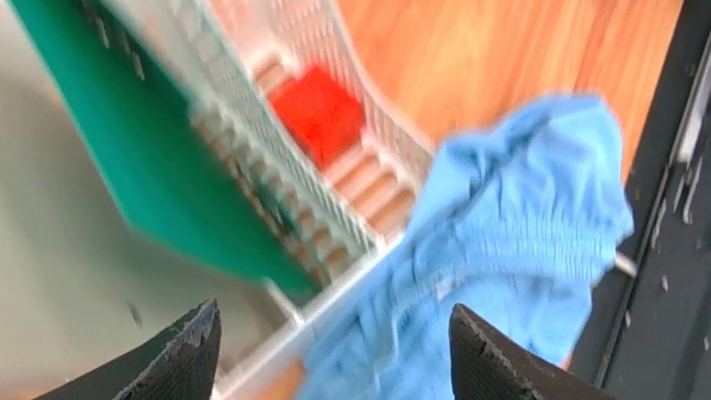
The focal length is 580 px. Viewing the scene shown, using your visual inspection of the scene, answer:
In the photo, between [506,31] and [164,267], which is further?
[506,31]

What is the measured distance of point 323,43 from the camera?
0.483m

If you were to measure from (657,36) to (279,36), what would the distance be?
0.360m

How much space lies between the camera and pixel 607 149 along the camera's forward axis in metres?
0.476

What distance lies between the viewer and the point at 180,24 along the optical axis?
42.6 cm

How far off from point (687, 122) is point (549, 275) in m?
0.228

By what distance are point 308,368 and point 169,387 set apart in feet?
1.256

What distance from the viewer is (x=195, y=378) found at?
118mm

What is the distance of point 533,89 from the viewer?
559 mm

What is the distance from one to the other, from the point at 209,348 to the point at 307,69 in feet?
1.325

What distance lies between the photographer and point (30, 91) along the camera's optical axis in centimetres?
39.5

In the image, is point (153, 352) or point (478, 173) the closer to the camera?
point (153, 352)

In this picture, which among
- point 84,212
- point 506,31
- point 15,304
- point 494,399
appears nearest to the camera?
point 494,399

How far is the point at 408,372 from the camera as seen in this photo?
0.438 metres

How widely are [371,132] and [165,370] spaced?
1.484 feet

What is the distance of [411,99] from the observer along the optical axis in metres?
0.566

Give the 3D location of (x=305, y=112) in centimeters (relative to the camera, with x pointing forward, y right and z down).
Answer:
(49.7, -4.3, -7.4)

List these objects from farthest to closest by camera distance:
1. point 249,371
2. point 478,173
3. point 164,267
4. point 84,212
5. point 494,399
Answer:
1. point 478,173
2. point 249,371
3. point 164,267
4. point 84,212
5. point 494,399

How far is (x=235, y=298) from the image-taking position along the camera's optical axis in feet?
1.403

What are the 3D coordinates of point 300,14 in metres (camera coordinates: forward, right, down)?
(0.477, -0.045, -0.149)

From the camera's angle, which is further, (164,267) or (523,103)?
(523,103)

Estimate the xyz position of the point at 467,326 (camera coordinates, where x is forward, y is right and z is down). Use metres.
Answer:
(0.126, 0.024, 0.028)

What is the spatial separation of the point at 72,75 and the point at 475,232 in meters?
0.298
